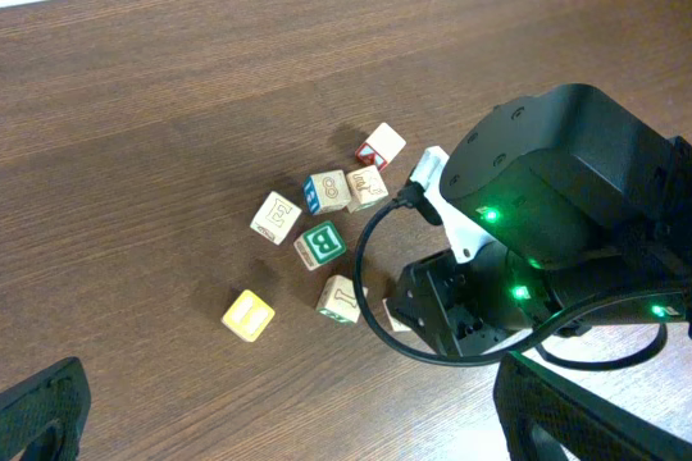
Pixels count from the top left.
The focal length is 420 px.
Edge to edge, the yellow-faced cube at (246, 319) spans 31mm.
Looking through the camera, the yellow-faced cube at (246, 319) is about 320mm away.
